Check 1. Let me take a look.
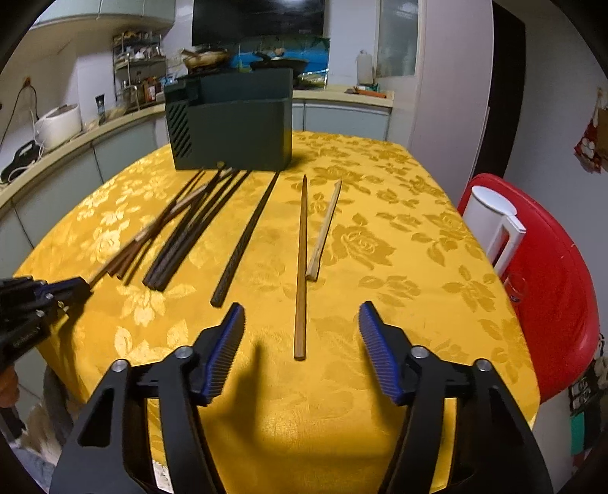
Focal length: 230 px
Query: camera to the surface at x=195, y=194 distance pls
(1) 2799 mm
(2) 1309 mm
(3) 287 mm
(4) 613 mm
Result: 3
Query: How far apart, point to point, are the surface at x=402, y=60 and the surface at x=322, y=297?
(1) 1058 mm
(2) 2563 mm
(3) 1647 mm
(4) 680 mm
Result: 1
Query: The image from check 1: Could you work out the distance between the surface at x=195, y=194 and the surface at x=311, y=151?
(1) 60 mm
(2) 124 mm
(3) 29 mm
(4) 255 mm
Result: 4
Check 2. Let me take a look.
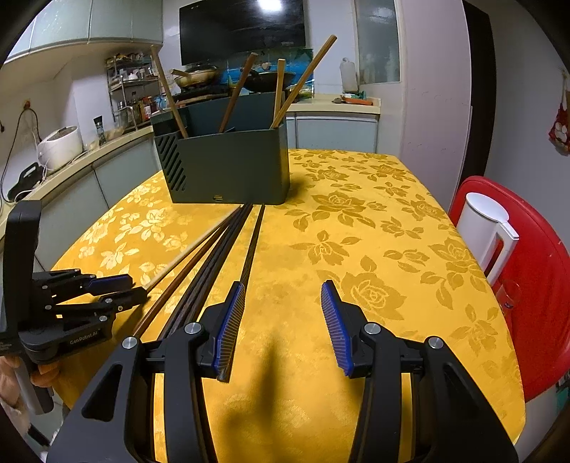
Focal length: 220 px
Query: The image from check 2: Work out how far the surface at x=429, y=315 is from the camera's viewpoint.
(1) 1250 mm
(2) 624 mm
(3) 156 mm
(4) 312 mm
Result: 3
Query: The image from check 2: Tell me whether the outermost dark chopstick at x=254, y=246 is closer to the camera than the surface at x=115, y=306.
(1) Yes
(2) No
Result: 2
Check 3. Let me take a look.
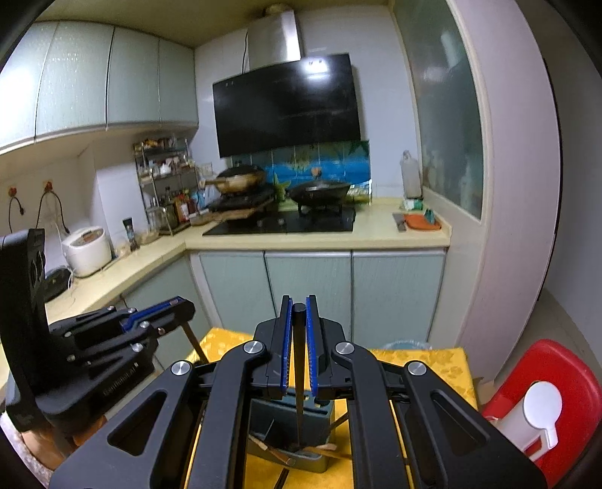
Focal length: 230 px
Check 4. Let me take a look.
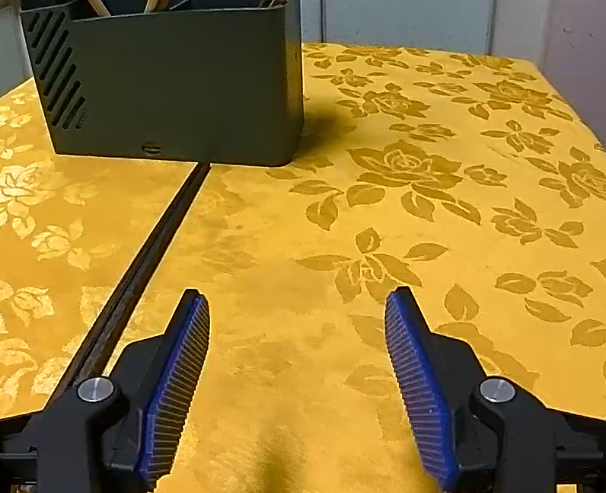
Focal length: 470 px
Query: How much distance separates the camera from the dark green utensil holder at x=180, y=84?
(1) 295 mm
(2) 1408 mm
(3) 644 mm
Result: 1
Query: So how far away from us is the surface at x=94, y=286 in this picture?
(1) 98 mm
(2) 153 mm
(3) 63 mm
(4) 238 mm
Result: 4
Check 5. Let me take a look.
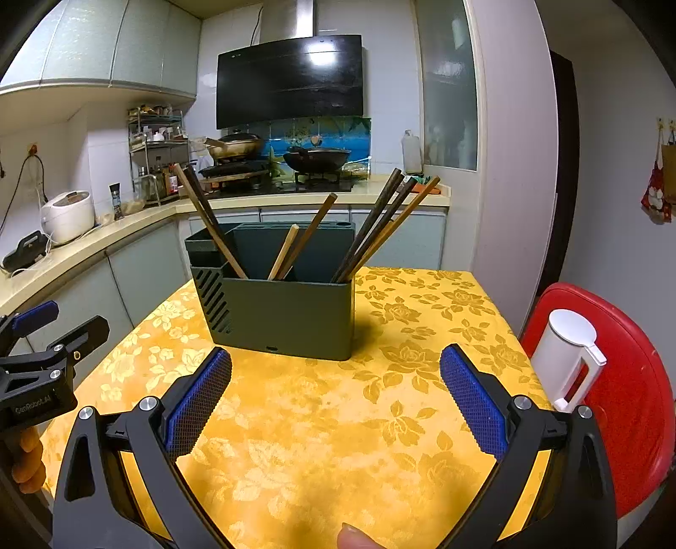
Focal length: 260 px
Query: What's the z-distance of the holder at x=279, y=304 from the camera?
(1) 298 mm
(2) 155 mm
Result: 1
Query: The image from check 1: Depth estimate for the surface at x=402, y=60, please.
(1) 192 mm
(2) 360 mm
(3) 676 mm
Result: 3
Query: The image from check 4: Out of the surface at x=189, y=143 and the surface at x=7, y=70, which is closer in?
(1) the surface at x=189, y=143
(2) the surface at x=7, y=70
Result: 1
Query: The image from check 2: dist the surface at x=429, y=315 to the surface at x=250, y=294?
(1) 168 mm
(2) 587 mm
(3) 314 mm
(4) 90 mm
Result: 1
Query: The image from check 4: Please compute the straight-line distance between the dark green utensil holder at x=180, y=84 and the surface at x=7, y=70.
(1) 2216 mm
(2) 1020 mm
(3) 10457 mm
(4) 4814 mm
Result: 2
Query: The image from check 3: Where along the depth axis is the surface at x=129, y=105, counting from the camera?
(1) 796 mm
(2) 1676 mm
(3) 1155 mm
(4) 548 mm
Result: 1
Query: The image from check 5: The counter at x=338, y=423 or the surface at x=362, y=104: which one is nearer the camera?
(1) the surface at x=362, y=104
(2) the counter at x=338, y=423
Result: 2
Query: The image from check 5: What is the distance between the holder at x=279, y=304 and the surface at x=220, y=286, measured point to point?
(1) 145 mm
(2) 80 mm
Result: 2
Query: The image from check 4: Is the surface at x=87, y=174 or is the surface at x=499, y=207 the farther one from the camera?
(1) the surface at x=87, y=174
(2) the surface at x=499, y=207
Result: 1
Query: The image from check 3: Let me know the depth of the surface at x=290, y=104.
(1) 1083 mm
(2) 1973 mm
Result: 1
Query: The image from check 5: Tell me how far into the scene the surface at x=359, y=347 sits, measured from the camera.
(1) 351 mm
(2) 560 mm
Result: 1
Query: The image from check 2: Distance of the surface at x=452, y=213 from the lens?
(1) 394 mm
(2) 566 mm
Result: 2
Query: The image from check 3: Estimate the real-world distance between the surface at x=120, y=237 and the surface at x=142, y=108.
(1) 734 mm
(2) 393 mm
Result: 1
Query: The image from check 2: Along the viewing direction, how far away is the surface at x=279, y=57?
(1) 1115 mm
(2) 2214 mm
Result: 1
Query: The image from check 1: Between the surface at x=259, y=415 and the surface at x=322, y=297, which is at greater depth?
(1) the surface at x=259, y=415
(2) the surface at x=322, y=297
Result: 2
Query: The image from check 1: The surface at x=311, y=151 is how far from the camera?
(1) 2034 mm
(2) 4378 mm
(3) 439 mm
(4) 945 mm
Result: 3
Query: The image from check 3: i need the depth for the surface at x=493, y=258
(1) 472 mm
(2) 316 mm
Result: 1
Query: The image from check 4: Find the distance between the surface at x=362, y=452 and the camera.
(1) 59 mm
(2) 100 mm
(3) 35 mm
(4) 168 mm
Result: 4
